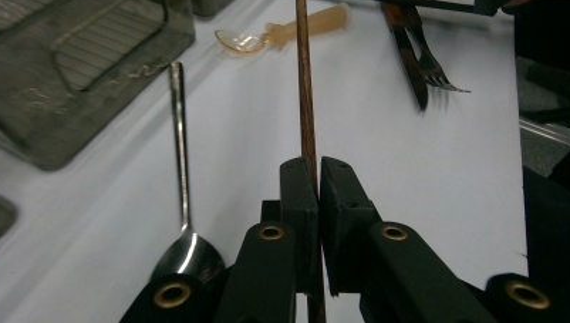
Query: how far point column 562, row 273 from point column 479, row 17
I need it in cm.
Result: 26.0cm
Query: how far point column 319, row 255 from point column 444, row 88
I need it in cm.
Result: 22.3cm
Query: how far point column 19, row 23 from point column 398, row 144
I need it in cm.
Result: 21.5cm
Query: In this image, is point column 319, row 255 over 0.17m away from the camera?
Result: No
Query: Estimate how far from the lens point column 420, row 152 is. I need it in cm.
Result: 21.5cm
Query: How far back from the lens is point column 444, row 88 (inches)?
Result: 9.9in
